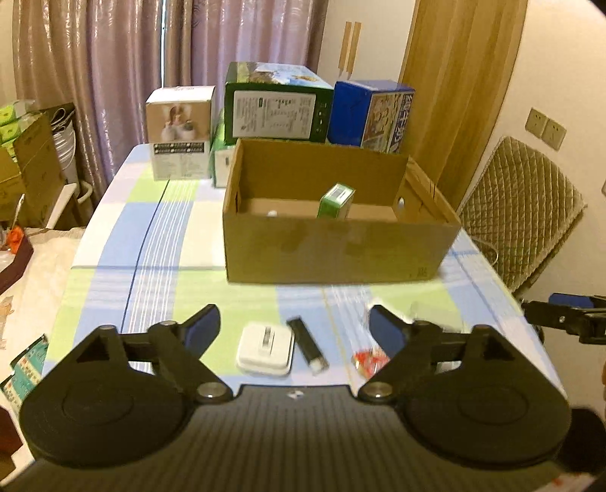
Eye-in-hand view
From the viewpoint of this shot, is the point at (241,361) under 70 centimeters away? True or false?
true

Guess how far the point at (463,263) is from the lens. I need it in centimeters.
about 50.5 centimeters

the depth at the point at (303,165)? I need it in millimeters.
about 518 millimeters

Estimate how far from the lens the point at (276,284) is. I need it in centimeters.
about 41.7 centimeters

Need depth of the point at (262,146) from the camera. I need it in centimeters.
about 48.2 centimeters

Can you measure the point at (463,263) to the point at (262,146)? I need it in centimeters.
about 45.6 centimeters

